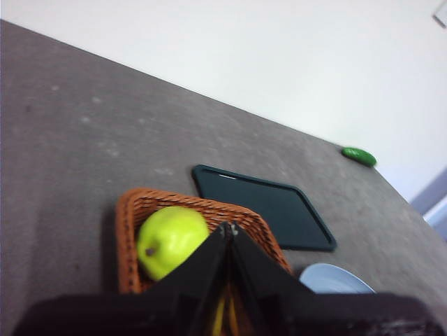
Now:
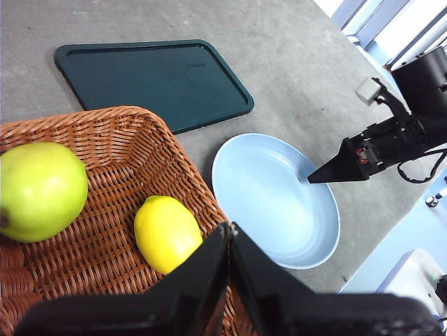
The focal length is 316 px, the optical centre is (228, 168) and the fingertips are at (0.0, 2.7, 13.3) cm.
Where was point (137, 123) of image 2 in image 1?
[247, 222]
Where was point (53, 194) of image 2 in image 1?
[188, 243]
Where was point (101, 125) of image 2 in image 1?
[222, 215]
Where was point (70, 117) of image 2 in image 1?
[205, 202]
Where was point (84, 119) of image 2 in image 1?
[214, 206]
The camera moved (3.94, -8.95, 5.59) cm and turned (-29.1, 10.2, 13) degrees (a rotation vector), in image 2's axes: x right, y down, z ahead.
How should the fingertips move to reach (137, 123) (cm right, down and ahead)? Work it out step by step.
Match in image 1: (247, 222)
Lens distortion: small
With the camera's turn undone = (247, 222) rotated by (29.1, -10.2, -13) degrees = (182, 58)
Parallax in y = 58 - 123 = -65 px
Pixels from centre = 58 - 168 = -110 px
Depth = (focal length * move down - pixels from centre * move ahead) / parallax = (316 * (-8.95) - (-110) * 5.59) / (-65) = (-2828.2 - (-614.9)) / (-65) = -2213.3 / (-65) = 34.1 cm
Right of the camera = (x - centre x) * depth / focal length = (137 - 228) * 34.1 / 316 = -9.8 cm
Down from the camera = (y - centre y) * depth / focal length = (123 - 168) * 34.1 / 316 = -4.9 cm
Offset = (right, down, depth) - fingertips = (-9.8, -4.9, 34.1) - (0.0, 2.7, 13.3) = (-9.8, -7.6, 20.8) cm
Would the fingertips close on that exact spot? no
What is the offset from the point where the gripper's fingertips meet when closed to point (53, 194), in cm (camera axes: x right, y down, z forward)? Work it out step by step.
Match in image 1: (188, 243)
Lens distortion: small
With the camera's turn undone = (188, 243) rotated by (29.1, -10.2, -13) degrees = (128, 94)
Parallax in y = 94 - 194 = -100 px
Pixels from centre = 94 - 168 = -74 px
Depth = (focal length * move down - pixels from centre * move ahead) / parallax = (316 * (-8.95) - (-74) * 5.59) / (-100) = (-2828.2 - (-413.66)) / (-100) = -2414.54 / (-100) = 24.1 cm
Right of the camera = (x - centre x) * depth / focal length = (53 - 228) * 24.1 / 316 = -13.3 cm
Down from the camera = (y - centre y) * depth / focal length = (194 - 168) * 24.1 / 316 = 2.0 cm
Offset = (right, down, depth) - fingertips = (-13.3, 2.0, 24.1) - (0.0, 2.7, 13.3) = (-13.3, -0.7, 10.8) cm
Would the fingertips close on that exact spot? no
